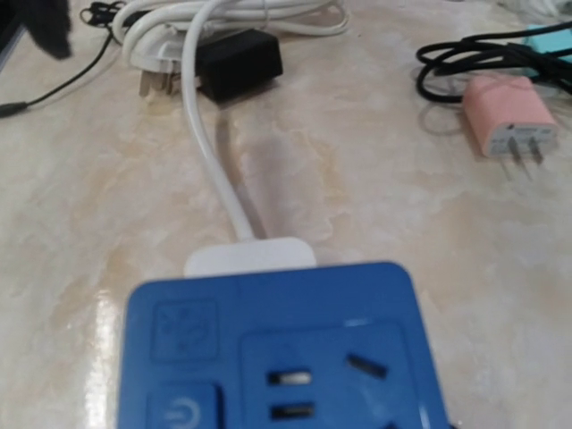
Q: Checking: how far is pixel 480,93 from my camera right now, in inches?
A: Approximately 9.3 inches.
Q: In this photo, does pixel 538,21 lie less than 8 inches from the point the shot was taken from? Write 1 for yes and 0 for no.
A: 0
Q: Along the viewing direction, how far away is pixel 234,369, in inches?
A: Somewhere near 3.1 inches.
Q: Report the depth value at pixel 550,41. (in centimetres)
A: 26.5 centimetres, roughly.
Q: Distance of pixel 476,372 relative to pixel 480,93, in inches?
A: About 6.0 inches apart.
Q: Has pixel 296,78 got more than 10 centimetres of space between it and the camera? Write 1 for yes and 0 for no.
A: 1
